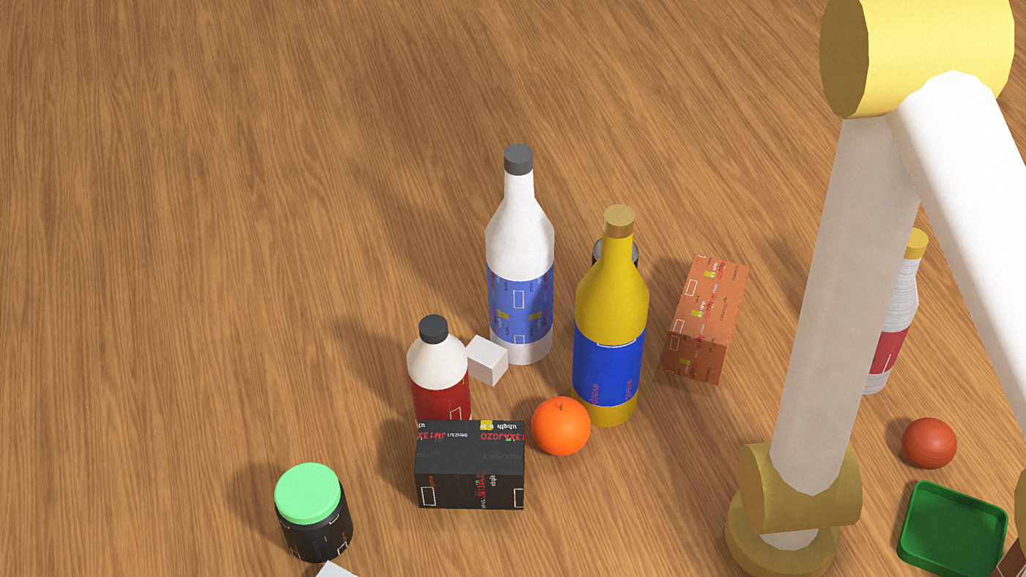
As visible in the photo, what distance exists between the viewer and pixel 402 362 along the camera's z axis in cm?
125.4

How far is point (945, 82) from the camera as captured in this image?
25.86 inches

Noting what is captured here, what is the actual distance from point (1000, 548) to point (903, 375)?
9.35 inches

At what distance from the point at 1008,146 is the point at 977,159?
0.078 ft

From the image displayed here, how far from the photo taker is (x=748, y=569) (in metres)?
1.056

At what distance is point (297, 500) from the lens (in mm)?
1022

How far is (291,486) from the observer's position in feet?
3.389

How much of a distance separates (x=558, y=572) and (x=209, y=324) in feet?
1.789

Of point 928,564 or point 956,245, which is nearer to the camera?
point 956,245

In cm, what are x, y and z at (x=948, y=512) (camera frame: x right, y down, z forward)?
(46.3, 23.8, 110.5)

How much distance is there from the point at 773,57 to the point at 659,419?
73.4 centimetres

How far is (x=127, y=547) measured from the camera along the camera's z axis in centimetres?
109.6

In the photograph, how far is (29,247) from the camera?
139.4cm

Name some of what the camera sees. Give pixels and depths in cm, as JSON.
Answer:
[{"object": "bottle", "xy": [610, 326], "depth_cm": 105.2}]

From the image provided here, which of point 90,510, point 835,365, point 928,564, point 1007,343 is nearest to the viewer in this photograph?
point 1007,343

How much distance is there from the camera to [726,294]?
47.90 inches

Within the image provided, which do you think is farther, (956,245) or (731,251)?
(731,251)

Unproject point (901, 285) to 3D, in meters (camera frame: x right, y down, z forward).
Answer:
(0.408, -0.003, 1.089)
